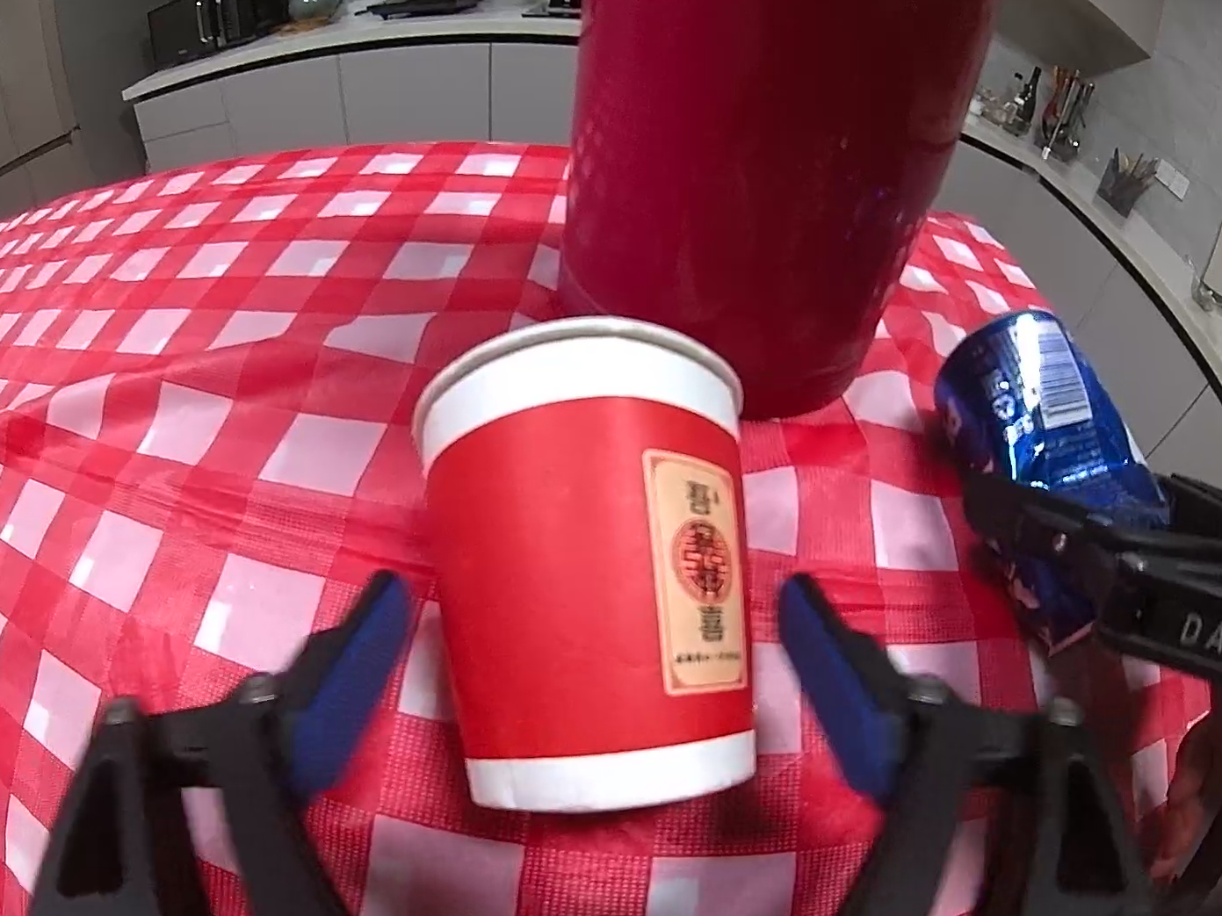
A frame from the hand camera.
### How broad is the red paper cup in centimeters? Tell me briefly.
Roughly 6cm.

### What's the camera depth reading for the checked worktop in centimeters? Tell me briefly.
Approximately 16cm.

### What's the range from the camera to the red paper cup in centimeters? Tell me briefly.
That's 8cm.

### How far away does the tall red flask sit from the point where this was shot in centimeters? Tell me briefly.
Its depth is about 11cm.

### Estimate how far the checked worktop @ (166, 381) lies from the red paper cup @ (592, 566) in the physical scene. Report lengths in centimeters. Tell me briefly.
Just about 19cm.

